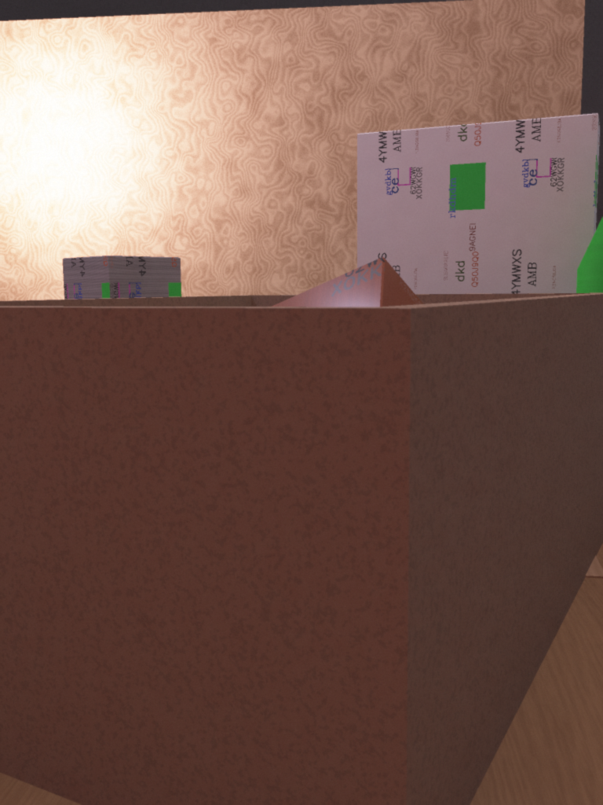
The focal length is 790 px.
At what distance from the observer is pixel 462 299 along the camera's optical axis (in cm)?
58.1

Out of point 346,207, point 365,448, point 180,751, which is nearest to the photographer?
point 365,448

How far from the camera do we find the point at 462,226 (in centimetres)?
66.8

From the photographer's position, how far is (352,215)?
1091 mm

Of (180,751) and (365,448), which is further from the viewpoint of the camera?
(180,751)

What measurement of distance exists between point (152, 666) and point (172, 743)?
25mm

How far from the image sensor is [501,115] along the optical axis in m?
1.054

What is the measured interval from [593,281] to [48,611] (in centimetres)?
45.0

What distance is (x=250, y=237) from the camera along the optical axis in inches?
43.63

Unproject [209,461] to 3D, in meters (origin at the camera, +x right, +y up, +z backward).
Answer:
(-0.027, -0.017, -0.229)

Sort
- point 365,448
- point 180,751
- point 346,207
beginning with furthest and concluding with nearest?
point 346,207
point 180,751
point 365,448

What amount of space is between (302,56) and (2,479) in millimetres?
941

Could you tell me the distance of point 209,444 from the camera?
0.228 meters

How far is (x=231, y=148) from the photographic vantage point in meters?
1.094

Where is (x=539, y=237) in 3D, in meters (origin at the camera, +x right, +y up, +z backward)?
(0.193, 0.134, -0.646)

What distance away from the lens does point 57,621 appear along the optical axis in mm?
268

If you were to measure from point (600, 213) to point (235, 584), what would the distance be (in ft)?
11.977

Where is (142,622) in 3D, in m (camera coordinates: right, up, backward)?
(-0.050, -0.069, -0.249)

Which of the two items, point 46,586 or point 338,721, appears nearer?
point 338,721

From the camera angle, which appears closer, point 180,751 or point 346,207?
point 180,751

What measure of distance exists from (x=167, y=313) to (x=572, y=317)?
23.8 cm

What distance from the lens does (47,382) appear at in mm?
255

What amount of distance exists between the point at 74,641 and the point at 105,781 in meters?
0.048
